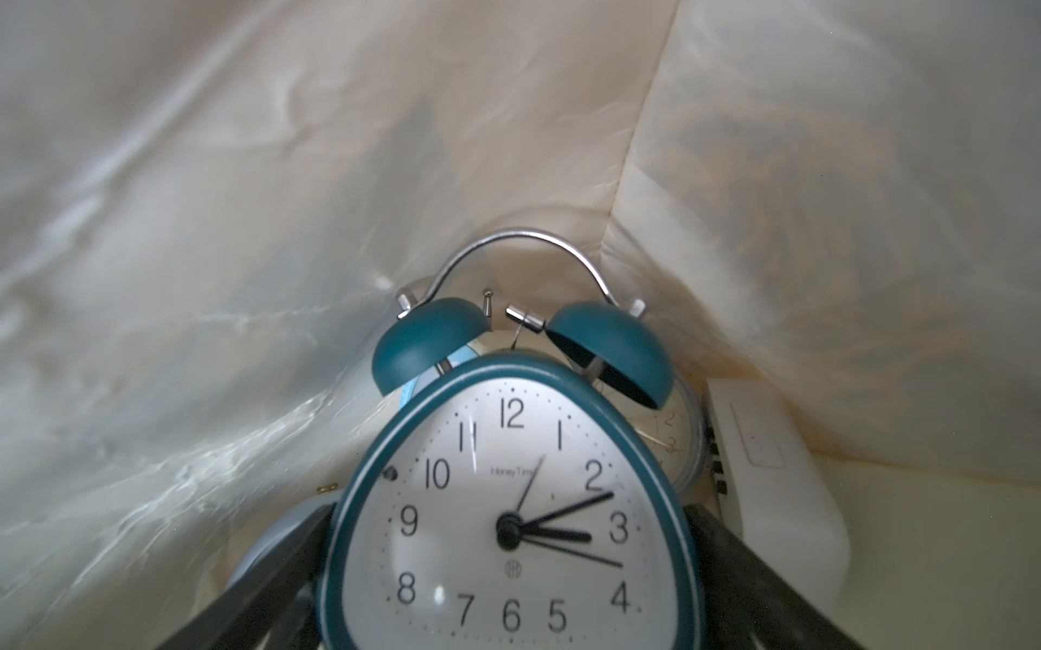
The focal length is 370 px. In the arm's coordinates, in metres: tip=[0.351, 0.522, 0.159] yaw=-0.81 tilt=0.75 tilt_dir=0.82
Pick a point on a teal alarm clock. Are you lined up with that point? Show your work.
Teal alarm clock: at (468, 515)
Where the gripper would land, going straight down: (512, 526)
Offset right in the image ≈ -0.010 m
Offset up in the image ≈ 0.004 m
Image right, in the arm's axes = (cos(yaw), sin(yaw)) = (cos(-0.81), sin(-0.81)) = (0.689, -0.724)
Image up, in the arm's axes = (-sin(yaw), cos(yaw)) = (0.724, 0.689)
Move = offset right × image right + offset up × image up = -0.010 × (0.689, -0.724) + 0.004 × (0.724, 0.689) = (-0.004, 0.010) m
New position = tip + move = (0.351, 0.522) + (-0.004, 0.010) = (0.347, 0.532) m
Length of the move = √((-0.004)² + 0.010²) = 0.011 m
Lined up (within 0.02 m)? 0.011 < 0.02, so yes
